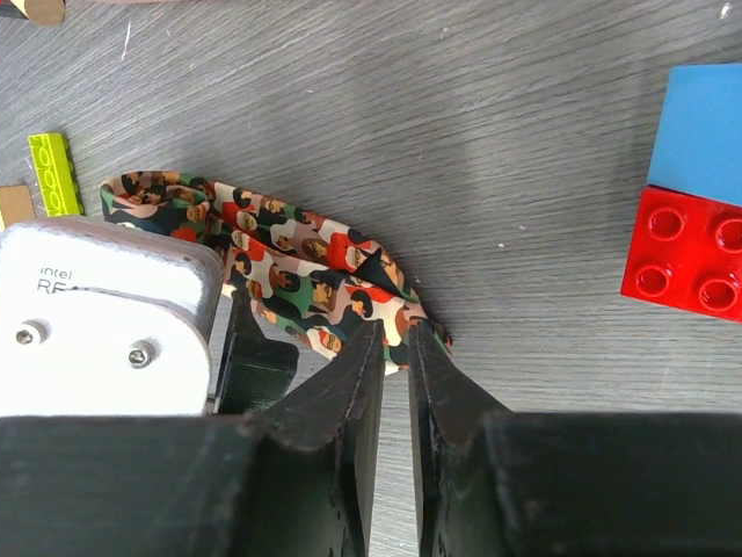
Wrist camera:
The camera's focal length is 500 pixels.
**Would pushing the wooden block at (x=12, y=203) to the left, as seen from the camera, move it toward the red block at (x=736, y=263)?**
No.

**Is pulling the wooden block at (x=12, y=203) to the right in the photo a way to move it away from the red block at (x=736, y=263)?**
No.

